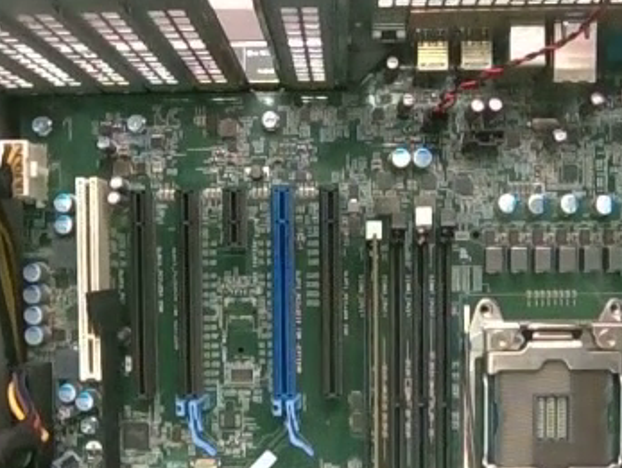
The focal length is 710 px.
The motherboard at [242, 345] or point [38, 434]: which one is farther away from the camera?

The motherboard at [242, 345]

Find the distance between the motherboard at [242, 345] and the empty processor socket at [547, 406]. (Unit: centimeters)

~13.6 cm

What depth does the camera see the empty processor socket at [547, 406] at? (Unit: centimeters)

~29.8 cm

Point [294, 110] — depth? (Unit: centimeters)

~31.4 cm

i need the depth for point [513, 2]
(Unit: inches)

~10.7 in

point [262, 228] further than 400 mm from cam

No

